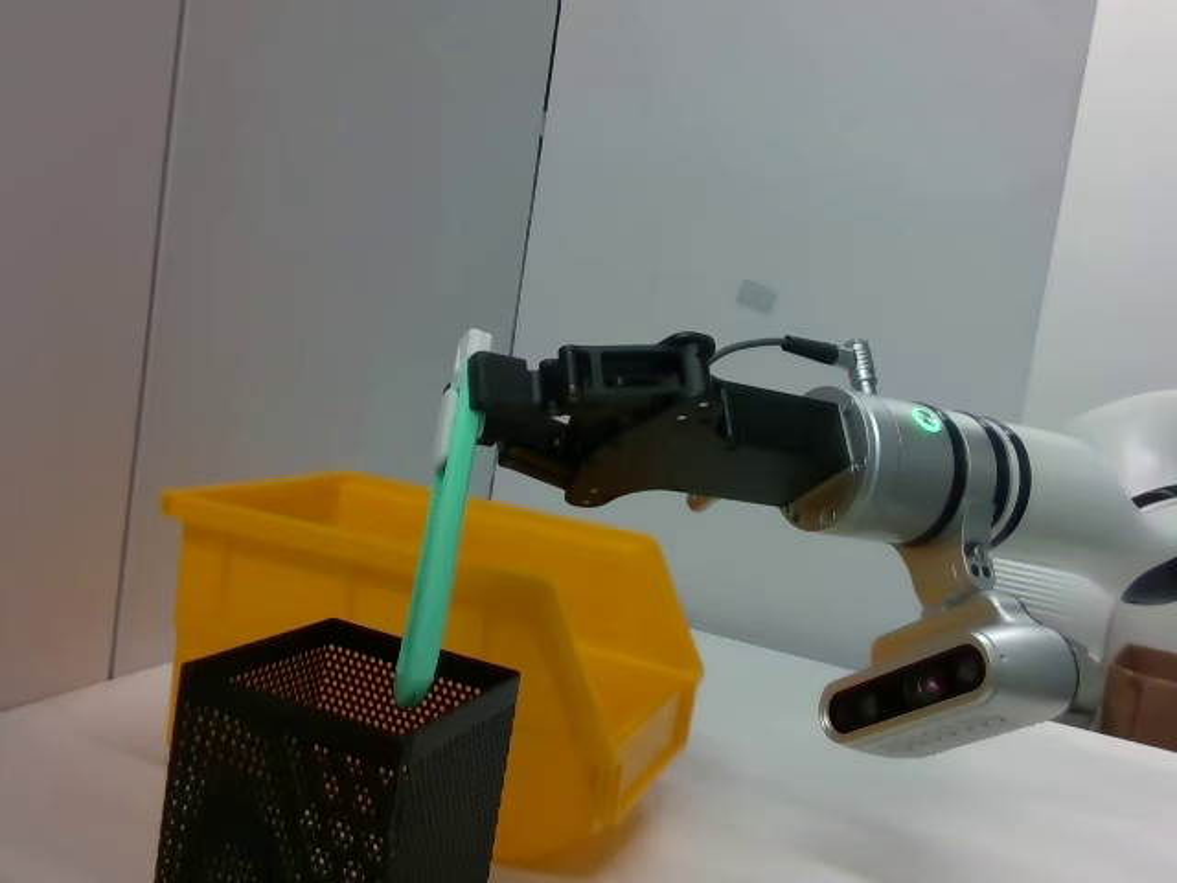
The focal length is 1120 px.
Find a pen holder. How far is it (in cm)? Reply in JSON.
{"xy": [304, 780], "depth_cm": 29.3}
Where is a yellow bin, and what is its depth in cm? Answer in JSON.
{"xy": [615, 644], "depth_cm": 55.5}
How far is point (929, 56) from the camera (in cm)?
82.3
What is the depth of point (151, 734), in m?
0.535
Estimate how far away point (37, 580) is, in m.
0.540
